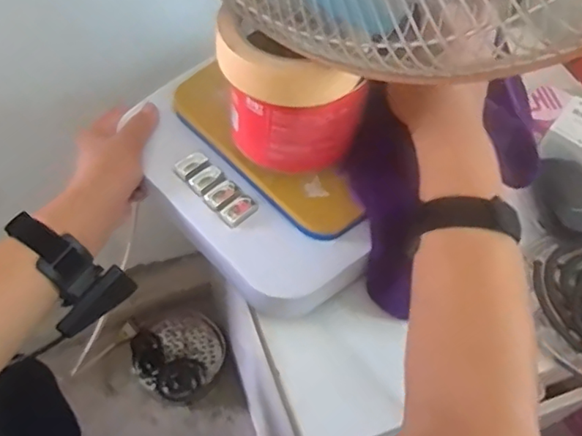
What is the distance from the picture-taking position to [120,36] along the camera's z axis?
69.8 centimetres

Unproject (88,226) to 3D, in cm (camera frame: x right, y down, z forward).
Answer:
(-16.4, 0.7, 45.8)

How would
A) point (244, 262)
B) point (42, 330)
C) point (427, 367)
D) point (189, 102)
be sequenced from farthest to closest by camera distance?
point (42, 330), point (189, 102), point (244, 262), point (427, 367)

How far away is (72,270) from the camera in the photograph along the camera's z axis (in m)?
0.445

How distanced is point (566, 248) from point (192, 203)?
13.13 inches

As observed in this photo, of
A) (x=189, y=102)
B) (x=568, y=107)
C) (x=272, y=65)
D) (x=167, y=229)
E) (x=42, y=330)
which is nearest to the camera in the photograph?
(x=272, y=65)

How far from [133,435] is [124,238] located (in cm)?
37.9

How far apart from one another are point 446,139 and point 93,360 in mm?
708

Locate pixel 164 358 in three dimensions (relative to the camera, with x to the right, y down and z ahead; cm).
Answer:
(-19.8, 21.9, 88.2)

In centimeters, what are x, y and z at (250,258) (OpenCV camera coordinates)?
(-3.3, 3.2, 44.9)

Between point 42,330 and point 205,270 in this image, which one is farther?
point 205,270

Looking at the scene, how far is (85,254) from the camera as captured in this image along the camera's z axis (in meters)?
0.451

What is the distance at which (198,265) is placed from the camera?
96.8cm

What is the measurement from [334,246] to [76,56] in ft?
1.439

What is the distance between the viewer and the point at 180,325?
932 millimetres

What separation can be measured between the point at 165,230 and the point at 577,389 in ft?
2.072

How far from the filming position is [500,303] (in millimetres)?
319

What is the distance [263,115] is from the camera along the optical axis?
40.1cm

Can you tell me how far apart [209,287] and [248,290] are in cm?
54.0

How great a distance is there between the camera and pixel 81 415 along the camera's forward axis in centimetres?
84.8

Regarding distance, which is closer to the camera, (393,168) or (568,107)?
(393,168)

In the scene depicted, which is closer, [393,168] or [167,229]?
[393,168]

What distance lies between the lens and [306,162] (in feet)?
1.438
